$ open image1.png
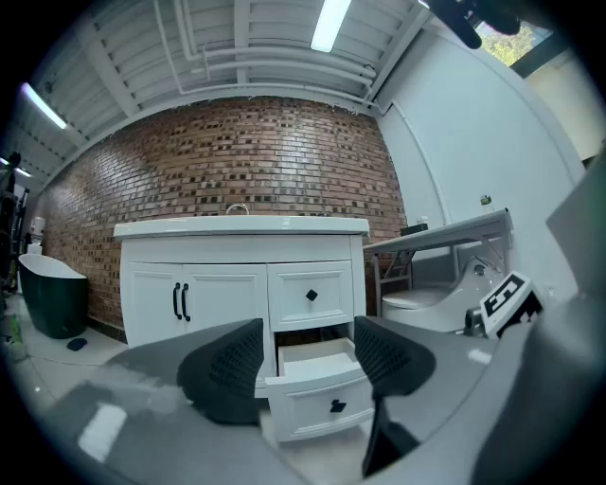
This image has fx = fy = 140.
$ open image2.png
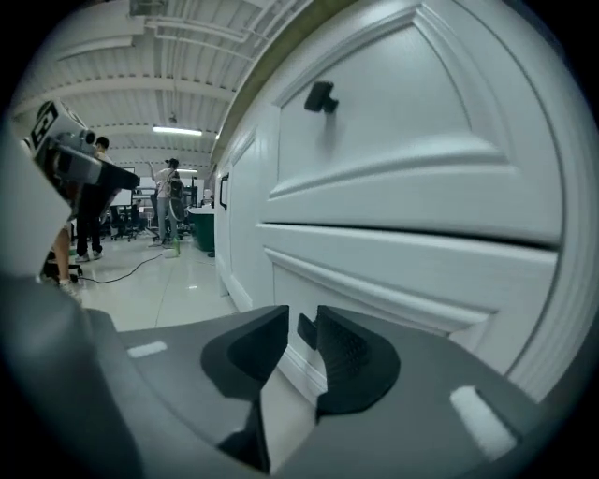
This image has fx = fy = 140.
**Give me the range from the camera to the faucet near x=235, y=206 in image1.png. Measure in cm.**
Around 89.3 cm

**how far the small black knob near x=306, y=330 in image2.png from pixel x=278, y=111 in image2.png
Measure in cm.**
Around 28.0 cm

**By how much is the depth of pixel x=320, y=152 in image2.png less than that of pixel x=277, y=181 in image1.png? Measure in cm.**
86.2 cm

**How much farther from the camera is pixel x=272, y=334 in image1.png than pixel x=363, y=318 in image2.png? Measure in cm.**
32.7 cm

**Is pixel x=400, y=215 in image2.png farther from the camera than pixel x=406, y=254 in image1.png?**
No

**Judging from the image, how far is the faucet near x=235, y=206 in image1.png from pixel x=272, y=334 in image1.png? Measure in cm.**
Around 81.8 cm

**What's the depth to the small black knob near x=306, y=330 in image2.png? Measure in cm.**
Around 13.3 cm

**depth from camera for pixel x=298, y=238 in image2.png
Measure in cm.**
Around 12.6 cm

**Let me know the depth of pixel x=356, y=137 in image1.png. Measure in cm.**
Around 116.5 cm

